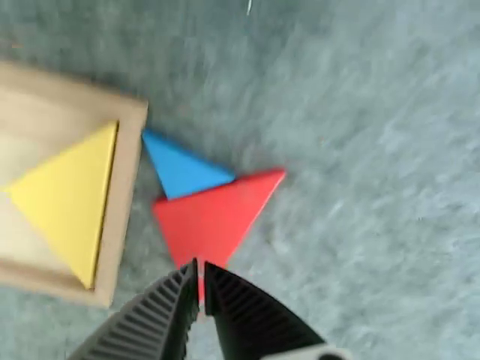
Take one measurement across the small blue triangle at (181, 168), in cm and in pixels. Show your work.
Real size ≈ 2.8 cm
Opposite edges: (167, 197), (191, 151)
Size in pixels = sqrt((191 - 167)^2 + (197 - 151)^2) = 52 px
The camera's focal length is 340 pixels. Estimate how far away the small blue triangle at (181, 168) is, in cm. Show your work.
Distance from the camera = focal length * real size / size in pixels = 340 * 2.8 / 52 = 18.3 cm
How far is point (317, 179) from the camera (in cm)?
17.6
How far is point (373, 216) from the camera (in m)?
0.188
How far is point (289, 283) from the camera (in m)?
0.217
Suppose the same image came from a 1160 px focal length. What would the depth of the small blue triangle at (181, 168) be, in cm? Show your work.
Distance from the camera = focal length * real size / size in pixels = 1160 * 2.8 / 52 = 62.5 cm
